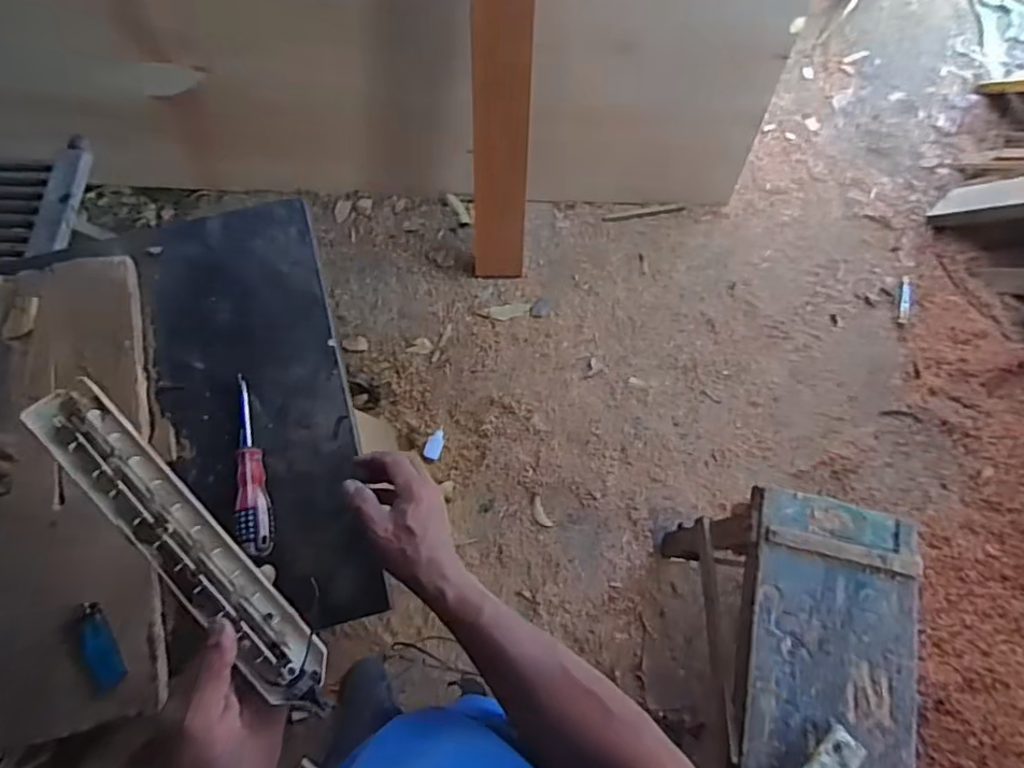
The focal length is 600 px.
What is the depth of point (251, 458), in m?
0.603
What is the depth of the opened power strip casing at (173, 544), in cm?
41.1
